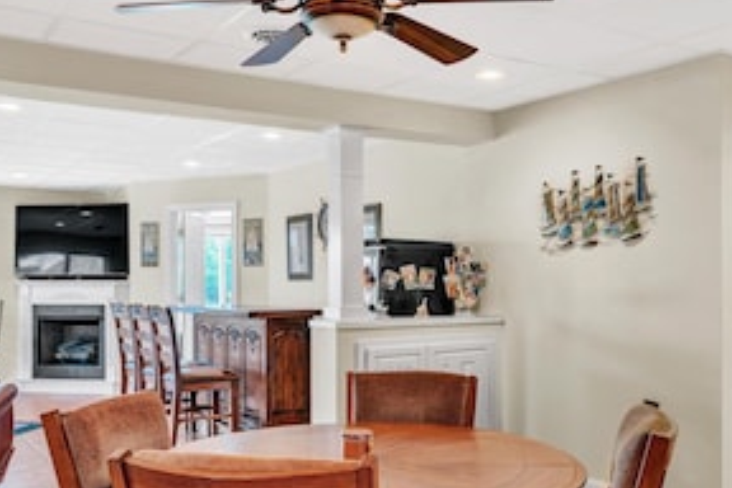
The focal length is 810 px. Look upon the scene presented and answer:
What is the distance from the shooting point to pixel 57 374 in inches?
383

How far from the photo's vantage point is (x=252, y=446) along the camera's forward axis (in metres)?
2.60

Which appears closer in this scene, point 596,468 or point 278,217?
point 596,468

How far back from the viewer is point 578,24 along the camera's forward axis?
3576mm

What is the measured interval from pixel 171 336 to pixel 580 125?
10.5ft

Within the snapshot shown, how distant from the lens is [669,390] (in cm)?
415

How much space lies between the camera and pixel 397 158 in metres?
6.61

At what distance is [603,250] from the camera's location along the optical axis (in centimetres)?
458

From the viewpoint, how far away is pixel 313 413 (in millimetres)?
4993

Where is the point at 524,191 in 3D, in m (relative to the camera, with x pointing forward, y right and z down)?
(5.20, 1.03, -0.33)

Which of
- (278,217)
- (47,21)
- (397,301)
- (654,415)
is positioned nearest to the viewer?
(654,415)

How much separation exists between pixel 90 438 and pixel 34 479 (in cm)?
341

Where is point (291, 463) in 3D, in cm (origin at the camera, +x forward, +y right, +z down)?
(143, -13, 39)

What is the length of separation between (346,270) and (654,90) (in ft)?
6.61

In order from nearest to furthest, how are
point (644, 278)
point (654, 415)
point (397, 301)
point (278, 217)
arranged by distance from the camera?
1. point (654, 415)
2. point (644, 278)
3. point (397, 301)
4. point (278, 217)

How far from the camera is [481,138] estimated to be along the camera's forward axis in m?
5.46

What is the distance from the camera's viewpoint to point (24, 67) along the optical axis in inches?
155

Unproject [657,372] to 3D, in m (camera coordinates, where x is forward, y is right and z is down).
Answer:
(4.23, 1.56, 0.69)

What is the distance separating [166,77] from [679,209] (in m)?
2.72

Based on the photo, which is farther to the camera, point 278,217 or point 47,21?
point 278,217

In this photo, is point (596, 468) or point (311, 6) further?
point (596, 468)

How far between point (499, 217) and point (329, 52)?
1.88 metres

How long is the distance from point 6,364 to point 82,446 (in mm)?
8260
